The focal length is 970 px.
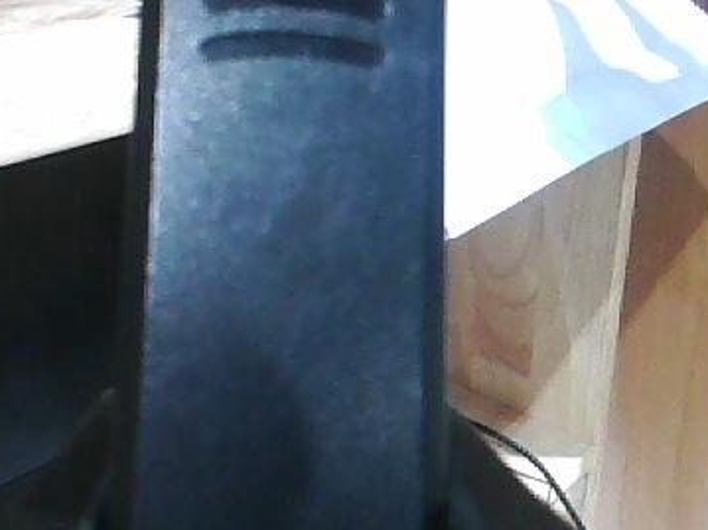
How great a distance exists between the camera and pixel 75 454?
10.2cm

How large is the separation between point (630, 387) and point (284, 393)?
74.3 centimetres

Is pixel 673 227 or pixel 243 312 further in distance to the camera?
pixel 673 227

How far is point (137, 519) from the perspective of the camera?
3.47 inches

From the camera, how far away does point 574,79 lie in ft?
1.567

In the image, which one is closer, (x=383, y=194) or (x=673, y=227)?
(x=383, y=194)

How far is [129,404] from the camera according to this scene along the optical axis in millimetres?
89

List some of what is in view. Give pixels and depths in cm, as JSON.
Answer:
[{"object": "black stapler", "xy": [284, 215], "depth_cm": 9.0}, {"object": "paper", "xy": [551, 75], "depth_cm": 46.9}]

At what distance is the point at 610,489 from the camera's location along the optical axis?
0.816 meters

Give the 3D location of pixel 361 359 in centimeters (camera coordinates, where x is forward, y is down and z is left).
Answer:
(9.2, 0.9, -0.1)

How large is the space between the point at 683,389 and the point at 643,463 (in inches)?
2.72

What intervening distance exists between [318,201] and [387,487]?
2.7cm

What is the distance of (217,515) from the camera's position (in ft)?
0.293

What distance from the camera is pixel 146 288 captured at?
0.290ft

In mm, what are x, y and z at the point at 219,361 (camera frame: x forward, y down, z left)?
(89, 9, 12)

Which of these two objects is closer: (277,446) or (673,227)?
(277,446)

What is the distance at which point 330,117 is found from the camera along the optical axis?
0.091 metres

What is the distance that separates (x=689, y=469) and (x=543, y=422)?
0.111 metres
